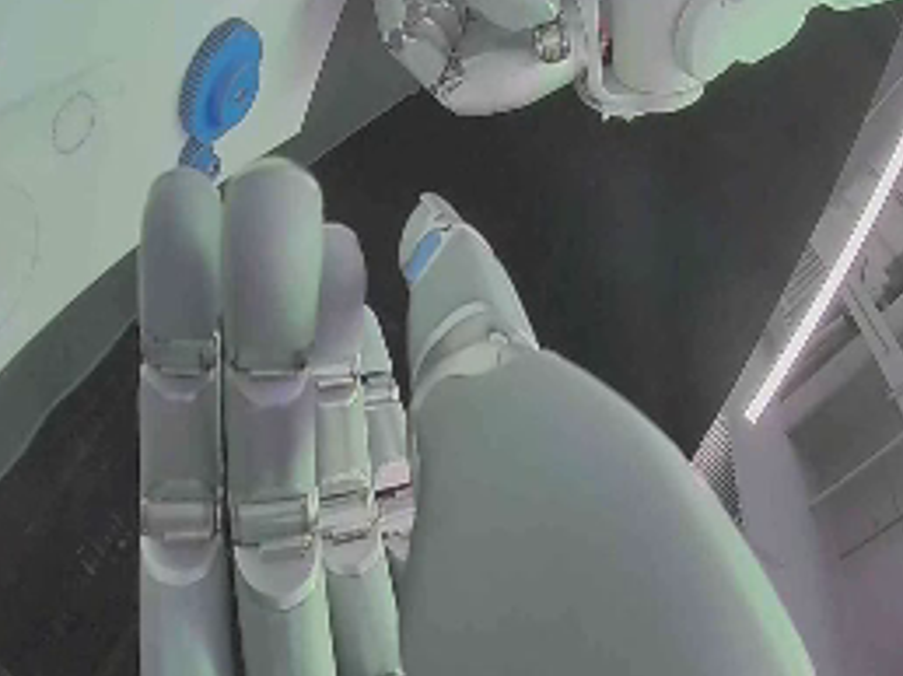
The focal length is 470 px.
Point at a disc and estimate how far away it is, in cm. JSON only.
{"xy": [222, 82], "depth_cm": 21.1}
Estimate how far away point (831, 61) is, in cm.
102.9
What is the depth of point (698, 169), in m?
1.118
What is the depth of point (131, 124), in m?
0.175
